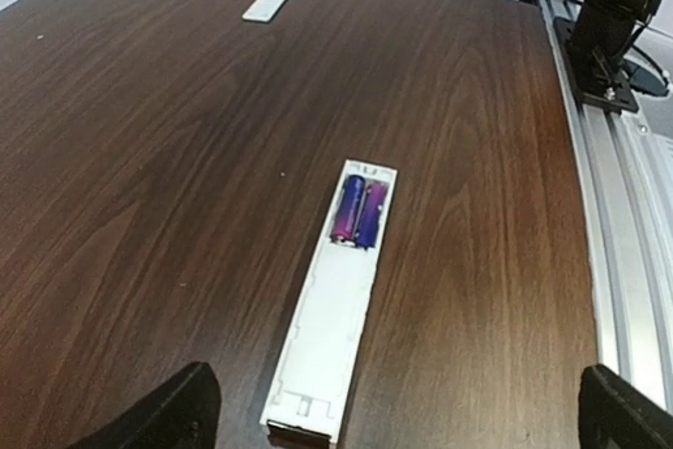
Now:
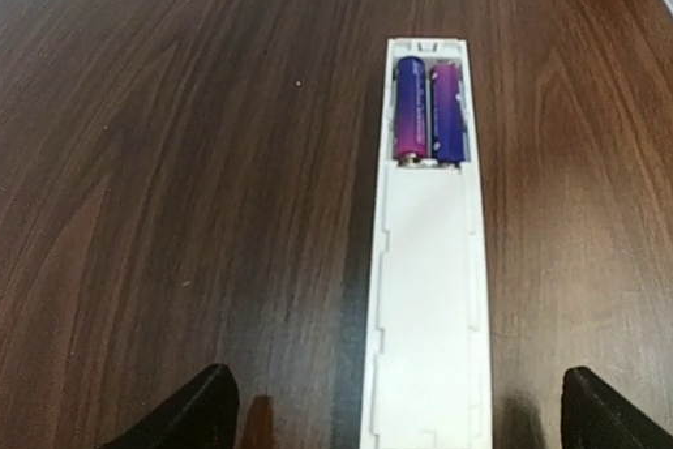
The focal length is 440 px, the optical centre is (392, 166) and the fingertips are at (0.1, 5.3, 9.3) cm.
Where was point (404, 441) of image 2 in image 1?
[297, 388]
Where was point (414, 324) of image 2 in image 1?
[317, 328]
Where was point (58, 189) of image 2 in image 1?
[98, 200]
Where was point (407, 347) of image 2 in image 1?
[310, 339]
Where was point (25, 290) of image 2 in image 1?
[61, 262]
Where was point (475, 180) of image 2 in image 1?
[374, 260]
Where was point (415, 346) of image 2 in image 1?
[314, 340]
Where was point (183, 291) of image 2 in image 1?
[180, 288]
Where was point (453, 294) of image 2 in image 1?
[343, 318]
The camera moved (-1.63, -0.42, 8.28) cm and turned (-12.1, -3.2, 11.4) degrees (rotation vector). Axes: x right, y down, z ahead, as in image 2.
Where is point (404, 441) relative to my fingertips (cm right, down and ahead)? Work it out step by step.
In image 1: (297, 388)
Lens distortion: noticeable, but triangulation still works here
Corrected for the turn = (297, 388) rotated by (12.1, 3.2, -11.4) degrees = (362, 291)
Disparity in y = 291 − 441 = -150 px
Pixels from centre = 291 − 166 = 125 px
Depth = (focal length × move down − pixels from centre × move ahead) / disparity = (440 × (-0.42) − 125 × 8.28) / (-150) = (-184.8 − 1035) / (-150) = -1219.8 / (-150) = 8.1 cm
Right of the camera ≈ 0.3 cm
Down from the camera ≈ 5.9 cm
From the fingertips = (right, down, depth) − fingertips = (0.3, 5.9, 8.1) − (0.1, 5.3, 9.3) = (0.2, 0.6, -1.2) cm
If I closed now, would that point be between the fingertips? yes
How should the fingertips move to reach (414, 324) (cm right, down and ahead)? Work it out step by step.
In image 1: (317, 328)
Lens distortion: too large to triangulate
Estimated depth ≈ 9.8 cm
Right of the camera ≈ 0.5 cm
Down from the camera ≈ 3.7 cm
From the fingertips = (right, down, depth) − fingertips = (0.5, 3.7, 9.8) − (0.1, 5.3, 9.3) = (0.4, -1.6, 0.5) cm
If I closed now, would that point be between the fingertips? maybe
